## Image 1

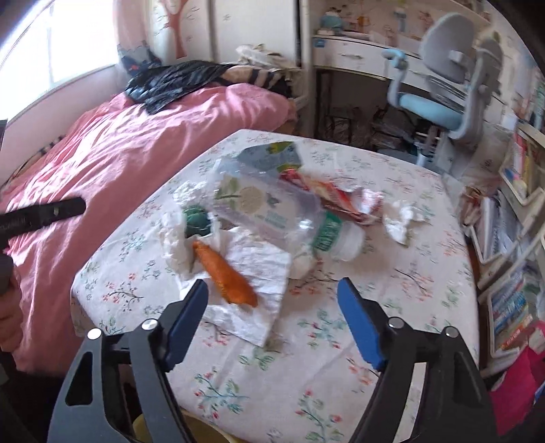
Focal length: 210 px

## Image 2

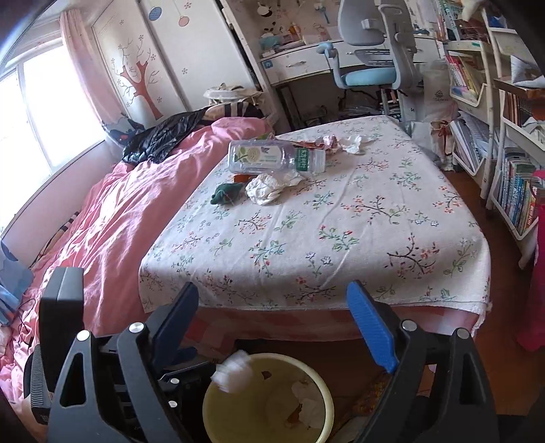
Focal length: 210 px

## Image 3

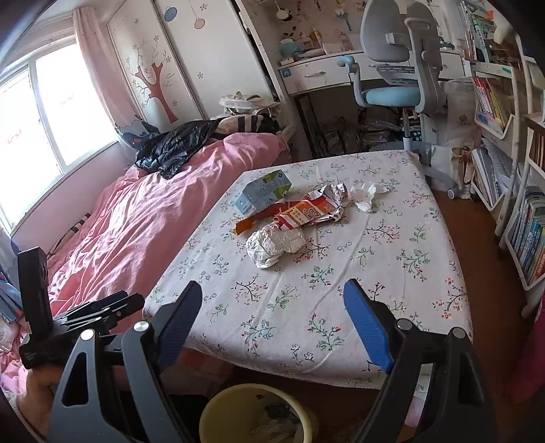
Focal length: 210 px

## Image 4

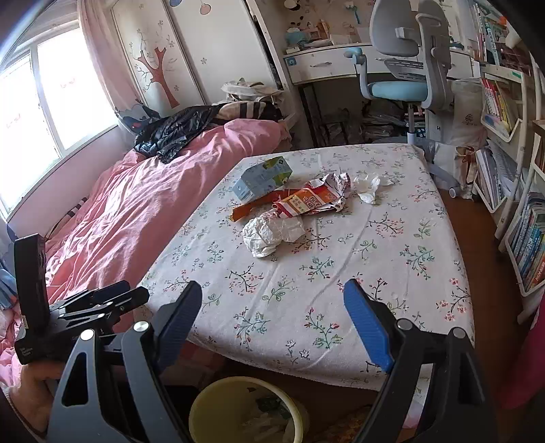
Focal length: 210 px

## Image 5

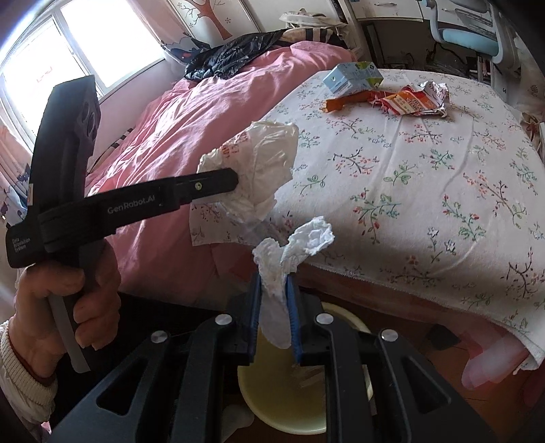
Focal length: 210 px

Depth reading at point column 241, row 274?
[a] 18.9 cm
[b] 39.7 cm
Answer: b
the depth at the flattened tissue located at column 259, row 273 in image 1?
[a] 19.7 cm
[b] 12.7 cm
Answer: a
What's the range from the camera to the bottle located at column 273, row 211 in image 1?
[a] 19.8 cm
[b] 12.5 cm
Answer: a
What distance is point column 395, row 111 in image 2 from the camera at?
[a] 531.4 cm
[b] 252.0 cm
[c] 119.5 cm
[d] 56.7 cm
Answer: c
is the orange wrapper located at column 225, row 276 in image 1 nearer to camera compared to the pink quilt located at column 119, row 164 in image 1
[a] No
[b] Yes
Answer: b
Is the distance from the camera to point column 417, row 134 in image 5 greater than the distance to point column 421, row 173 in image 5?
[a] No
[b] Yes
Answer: b
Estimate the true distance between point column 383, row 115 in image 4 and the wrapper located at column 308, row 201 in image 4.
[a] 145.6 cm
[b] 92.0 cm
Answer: a
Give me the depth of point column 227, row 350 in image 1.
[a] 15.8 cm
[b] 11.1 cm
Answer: a
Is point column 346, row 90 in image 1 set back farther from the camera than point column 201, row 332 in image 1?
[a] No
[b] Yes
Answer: b
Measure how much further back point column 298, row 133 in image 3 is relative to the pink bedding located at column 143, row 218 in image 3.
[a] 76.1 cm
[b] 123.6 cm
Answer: a
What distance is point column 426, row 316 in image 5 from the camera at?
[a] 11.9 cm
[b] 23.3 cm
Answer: b
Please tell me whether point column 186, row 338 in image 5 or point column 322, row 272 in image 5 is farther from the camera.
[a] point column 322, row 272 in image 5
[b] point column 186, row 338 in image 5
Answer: a
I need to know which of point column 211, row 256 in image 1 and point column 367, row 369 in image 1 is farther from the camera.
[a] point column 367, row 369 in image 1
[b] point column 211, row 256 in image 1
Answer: b
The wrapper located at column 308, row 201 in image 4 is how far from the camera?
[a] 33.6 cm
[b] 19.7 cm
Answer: a
